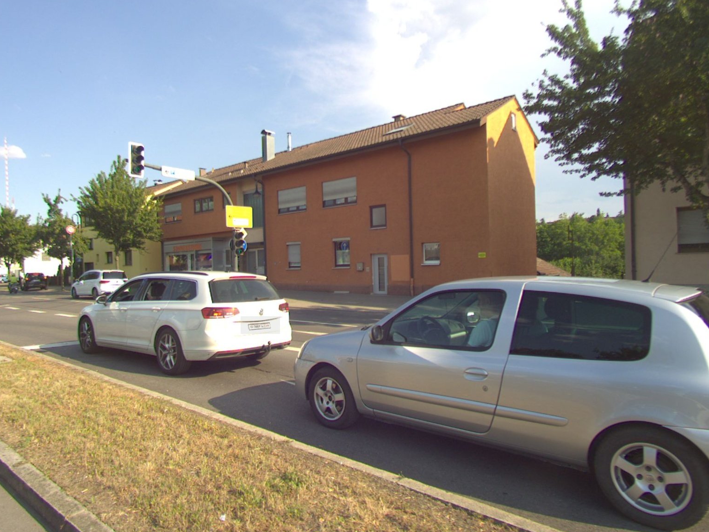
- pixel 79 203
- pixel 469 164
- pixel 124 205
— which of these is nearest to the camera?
pixel 469 164

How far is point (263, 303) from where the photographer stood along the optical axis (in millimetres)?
6577

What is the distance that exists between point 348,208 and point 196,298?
17655 millimetres

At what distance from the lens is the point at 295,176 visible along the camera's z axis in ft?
84.2

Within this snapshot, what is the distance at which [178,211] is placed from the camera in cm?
3280

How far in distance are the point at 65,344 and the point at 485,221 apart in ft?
50.6

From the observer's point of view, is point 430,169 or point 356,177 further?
point 356,177

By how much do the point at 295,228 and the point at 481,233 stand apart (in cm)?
1073

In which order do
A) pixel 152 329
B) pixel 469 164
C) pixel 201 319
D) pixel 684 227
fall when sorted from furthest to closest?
pixel 469 164, pixel 684 227, pixel 152 329, pixel 201 319

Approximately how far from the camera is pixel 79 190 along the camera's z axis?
2900cm

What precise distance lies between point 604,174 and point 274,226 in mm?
18046

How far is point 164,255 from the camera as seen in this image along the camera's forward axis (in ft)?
114

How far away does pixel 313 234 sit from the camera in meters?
24.9

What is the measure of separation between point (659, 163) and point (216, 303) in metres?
11.3

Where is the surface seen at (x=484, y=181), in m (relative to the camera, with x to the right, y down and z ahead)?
(5.22, -3.32, 19.18)

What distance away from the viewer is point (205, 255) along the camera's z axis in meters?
33.8

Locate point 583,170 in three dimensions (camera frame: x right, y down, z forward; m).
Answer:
(6.36, -2.59, 13.51)

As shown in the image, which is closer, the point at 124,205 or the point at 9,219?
the point at 124,205

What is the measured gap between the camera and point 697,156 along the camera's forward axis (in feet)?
44.3

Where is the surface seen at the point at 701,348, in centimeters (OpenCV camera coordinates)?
(190, 44, 272)

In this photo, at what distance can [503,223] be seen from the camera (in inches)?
797

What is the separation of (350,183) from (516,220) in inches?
313

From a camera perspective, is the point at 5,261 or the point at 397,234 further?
the point at 5,261
